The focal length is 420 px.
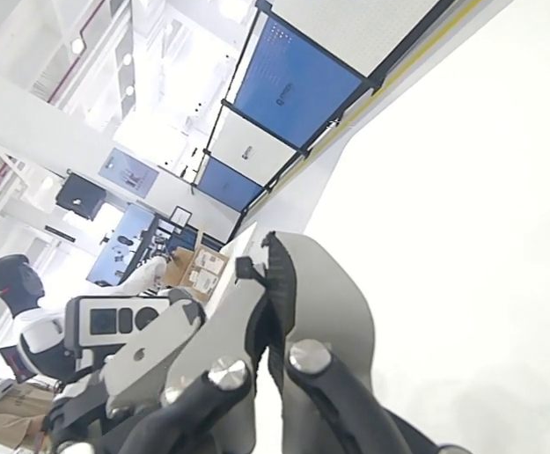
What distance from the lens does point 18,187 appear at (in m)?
6.04

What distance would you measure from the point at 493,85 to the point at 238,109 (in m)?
3.92

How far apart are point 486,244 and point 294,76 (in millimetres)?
3393

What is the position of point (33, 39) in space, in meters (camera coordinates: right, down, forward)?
(-3.226, -2.497, 5.631)

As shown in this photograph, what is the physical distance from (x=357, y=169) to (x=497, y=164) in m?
0.31

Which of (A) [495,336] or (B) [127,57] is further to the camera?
(B) [127,57]

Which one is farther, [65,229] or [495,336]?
[65,229]

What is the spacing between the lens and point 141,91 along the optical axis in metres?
6.16

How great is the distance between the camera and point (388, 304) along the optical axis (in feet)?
1.12

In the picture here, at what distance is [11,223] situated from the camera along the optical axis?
19.889ft

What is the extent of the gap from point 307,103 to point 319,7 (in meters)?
0.92

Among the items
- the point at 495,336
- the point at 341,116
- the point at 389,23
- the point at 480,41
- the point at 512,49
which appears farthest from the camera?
the point at 341,116

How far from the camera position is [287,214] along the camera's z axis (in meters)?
3.81

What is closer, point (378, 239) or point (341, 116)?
point (378, 239)

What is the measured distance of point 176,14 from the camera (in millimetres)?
6133

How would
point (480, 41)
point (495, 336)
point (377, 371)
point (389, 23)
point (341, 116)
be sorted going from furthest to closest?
point (341, 116), point (389, 23), point (480, 41), point (377, 371), point (495, 336)

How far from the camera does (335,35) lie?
9.632 ft

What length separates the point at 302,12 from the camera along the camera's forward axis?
2.89 m

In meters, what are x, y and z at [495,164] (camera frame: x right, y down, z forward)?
(0.173, -0.047, 0.311)

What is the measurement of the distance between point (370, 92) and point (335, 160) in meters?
0.60

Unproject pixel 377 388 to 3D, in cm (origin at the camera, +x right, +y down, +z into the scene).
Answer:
(8.2, 12.5, 29.4)

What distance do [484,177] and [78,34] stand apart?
22.751 ft

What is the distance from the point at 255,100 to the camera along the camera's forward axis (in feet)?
12.83
